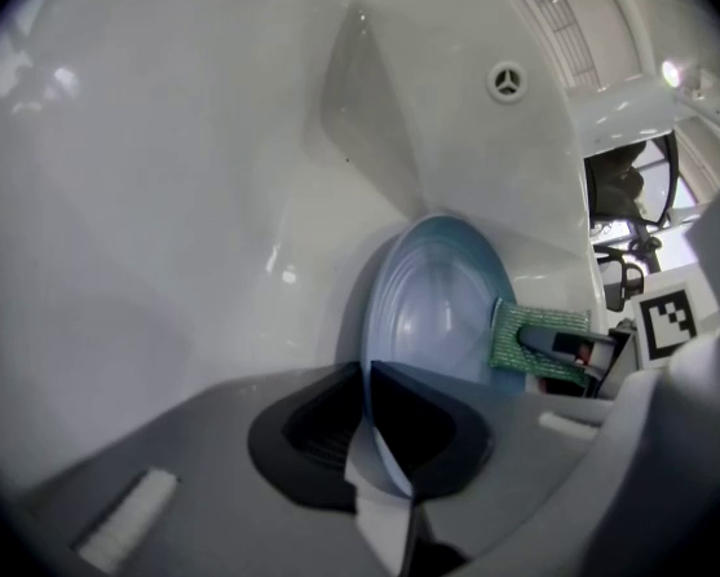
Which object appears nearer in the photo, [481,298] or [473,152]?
[473,152]

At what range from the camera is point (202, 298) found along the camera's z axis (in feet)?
0.215

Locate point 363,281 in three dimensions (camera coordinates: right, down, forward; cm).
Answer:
(0.3, -0.5, 13.1)

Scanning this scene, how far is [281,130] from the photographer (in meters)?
0.077

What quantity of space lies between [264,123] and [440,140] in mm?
113

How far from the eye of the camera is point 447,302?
0.168 meters

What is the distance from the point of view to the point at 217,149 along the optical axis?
0.202 feet

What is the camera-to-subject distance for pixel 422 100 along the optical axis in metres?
0.084

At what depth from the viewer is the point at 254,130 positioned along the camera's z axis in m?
0.070

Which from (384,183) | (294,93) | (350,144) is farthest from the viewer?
(384,183)

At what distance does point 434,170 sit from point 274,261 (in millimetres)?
134

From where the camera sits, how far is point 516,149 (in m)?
0.099

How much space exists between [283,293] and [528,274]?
320 mm

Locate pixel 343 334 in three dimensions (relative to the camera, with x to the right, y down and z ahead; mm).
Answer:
(-10, 27, 112)

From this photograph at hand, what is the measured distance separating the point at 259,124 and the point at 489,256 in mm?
239

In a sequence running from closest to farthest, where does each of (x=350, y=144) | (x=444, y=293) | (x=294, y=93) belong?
1. (x=294, y=93)
2. (x=350, y=144)
3. (x=444, y=293)

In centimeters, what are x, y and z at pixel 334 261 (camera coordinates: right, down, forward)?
(-1.5, -1.5, 10.8)

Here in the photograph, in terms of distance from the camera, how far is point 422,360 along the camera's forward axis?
0.148 m

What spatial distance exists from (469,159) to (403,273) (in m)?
0.102

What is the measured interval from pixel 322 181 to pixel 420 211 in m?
0.097

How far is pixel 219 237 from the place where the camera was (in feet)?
0.226

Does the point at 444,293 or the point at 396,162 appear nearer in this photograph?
the point at 396,162

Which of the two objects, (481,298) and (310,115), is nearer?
(310,115)
